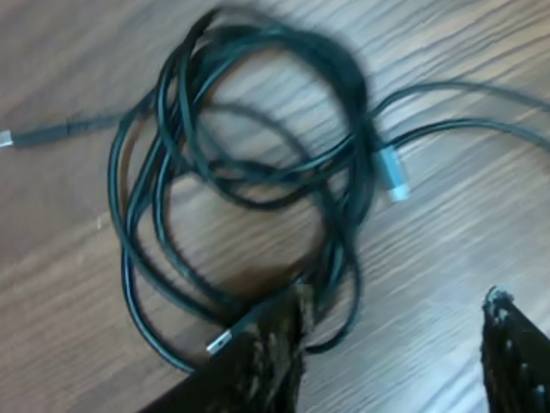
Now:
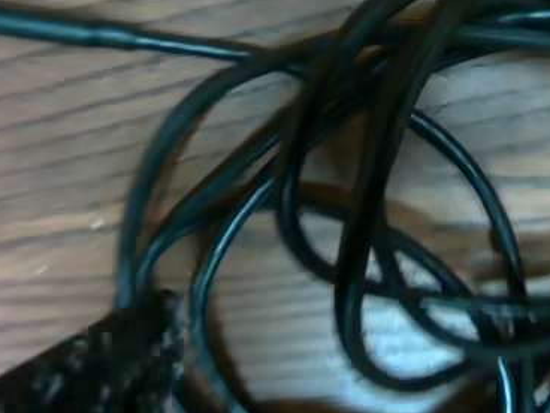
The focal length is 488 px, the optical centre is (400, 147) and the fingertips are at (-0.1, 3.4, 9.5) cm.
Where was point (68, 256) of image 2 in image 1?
[91, 250]
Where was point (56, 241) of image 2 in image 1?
[81, 245]
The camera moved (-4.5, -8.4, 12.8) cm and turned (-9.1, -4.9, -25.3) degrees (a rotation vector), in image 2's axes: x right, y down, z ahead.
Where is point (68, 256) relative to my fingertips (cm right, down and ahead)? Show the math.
In image 1: (91, 250)
Lens distortion: small
With the camera's turn undone = (91, 250) rotated by (9.1, 4.9, 25.3) degrees = (148, 45)
Disparity in y = 45 − 256 = -211 px
Pixels from centre = 45 − 147 = -102 px
Depth = (focal length × move down − pixels from centre × move ahead) / disparity = (488 × (-8.4) − (-102) × 12.8) / (-211) = (-4099.2 − (-1305.6)) / (-211) = -2793.6 / (-211) = 13.2 cm
Right of the camera = (x − centre x) × depth / focal length = (68 − 400) × 13.2 / 488 = -9.0 cm
Down from the camera = (y − centre y) × depth / focal length = (256 − 147) × 13.2 / 488 = 2.9 cm
From the fingertips = (right, down, depth) − fingertips = (-9.0, 2.9, 13.2) − (-0.1, 3.4, 9.5) = (-8.9, -0.5, 3.7) cm
Would closing now pinch that exact spot? no
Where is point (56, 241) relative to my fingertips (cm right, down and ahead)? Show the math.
In image 1: (81, 245)
Lens distortion: small
With the camera's turn undone = (81, 245) rotated by (9.1, 4.9, 25.3) degrees = (141, 37)
Disparity in y = 37 − 241 = -204 px
Pixels from centre = 37 − 147 = -110 px
Depth = (focal length × move down − pixels from centre × move ahead) / disparity = (488 × (-8.4) − (-110) × 12.8) / (-204) = (-4099.2 − (-1408)) / (-204) = -2691.2 / (-204) = 13.2 cm
Right of the camera ≈ -9.5 cm
Down from the camera ≈ 2.6 cm
From the fingertips = (right, down, depth) − fingertips = (-9.5, 2.6, 13.2) − (-0.1, 3.4, 9.5) = (-9.4, -0.8, 3.7) cm
Would closing now pinch that exact spot? no
